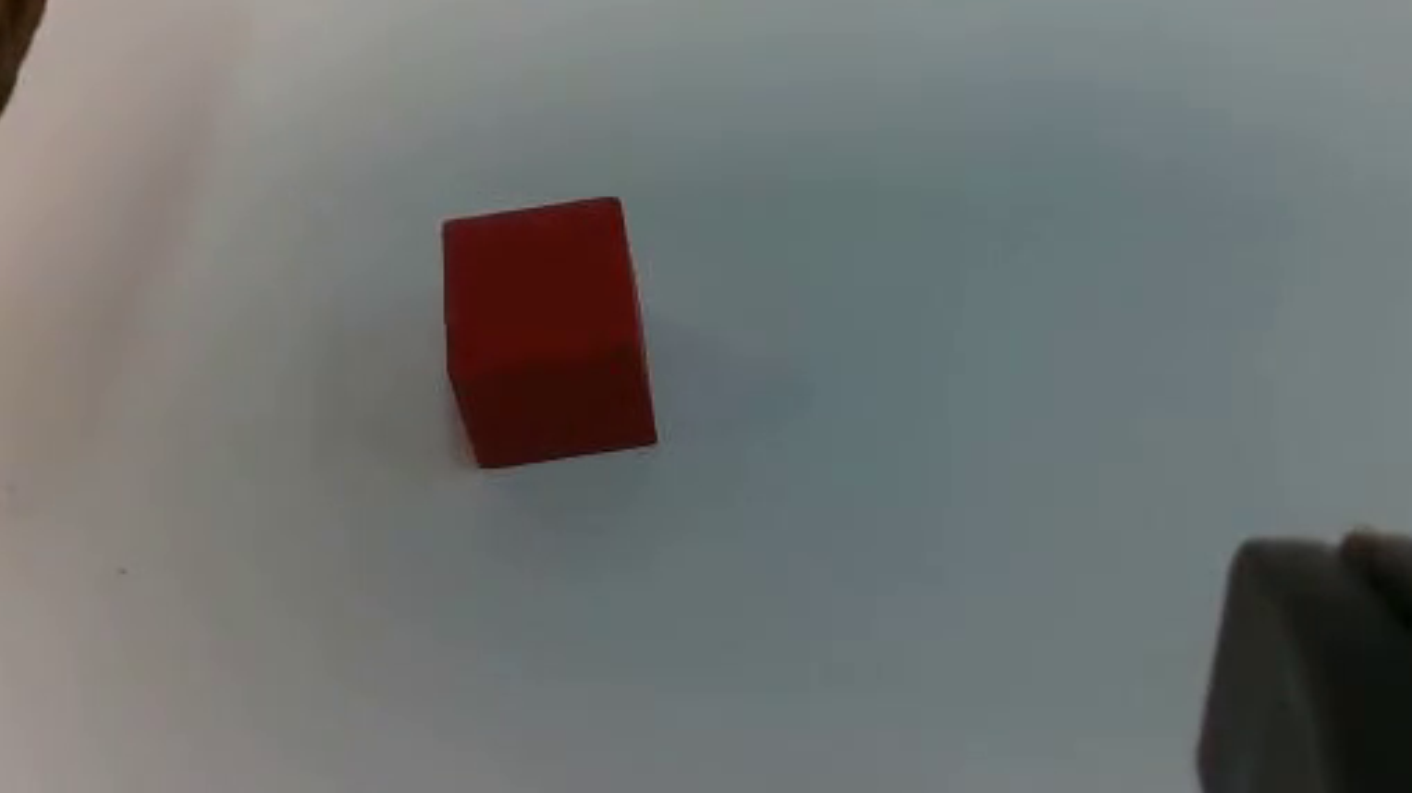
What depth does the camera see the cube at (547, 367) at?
It's 42.3 cm away.
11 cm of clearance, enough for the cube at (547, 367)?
Yep.
